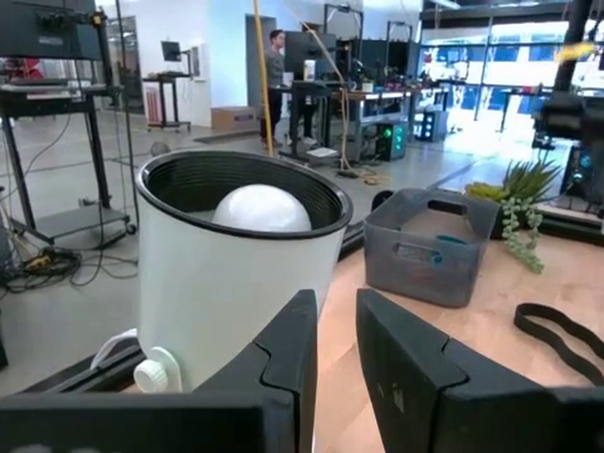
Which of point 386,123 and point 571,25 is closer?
point 571,25

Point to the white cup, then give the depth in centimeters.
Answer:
[235,272], 16.8 centimeters

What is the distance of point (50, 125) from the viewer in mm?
4727

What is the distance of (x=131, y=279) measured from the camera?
7.192ft

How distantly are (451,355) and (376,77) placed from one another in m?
5.228

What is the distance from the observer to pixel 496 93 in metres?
4.891

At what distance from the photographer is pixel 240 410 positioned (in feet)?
0.111

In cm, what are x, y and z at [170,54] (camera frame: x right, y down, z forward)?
(-181.1, -236.2, 557.0)

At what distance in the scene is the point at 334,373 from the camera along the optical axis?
35.3cm

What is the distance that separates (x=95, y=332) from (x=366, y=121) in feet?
13.271

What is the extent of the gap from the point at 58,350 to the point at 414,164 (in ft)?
13.683

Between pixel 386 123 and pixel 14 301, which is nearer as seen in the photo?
pixel 14 301

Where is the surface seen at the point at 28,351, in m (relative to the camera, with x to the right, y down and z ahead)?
(-1.109, 0.507, 1.611)

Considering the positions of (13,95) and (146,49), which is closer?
(13,95)

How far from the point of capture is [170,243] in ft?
0.558

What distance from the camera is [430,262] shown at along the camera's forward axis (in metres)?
0.441

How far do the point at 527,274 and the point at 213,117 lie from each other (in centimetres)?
601.1

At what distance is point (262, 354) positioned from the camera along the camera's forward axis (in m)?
0.069
